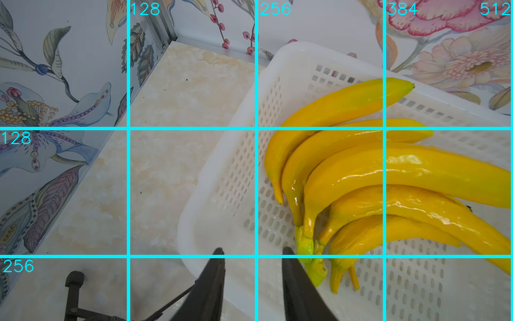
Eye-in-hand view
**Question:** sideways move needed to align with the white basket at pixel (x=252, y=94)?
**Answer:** 0.2 cm to the left

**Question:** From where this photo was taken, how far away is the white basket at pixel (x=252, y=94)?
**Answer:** 19.7 cm

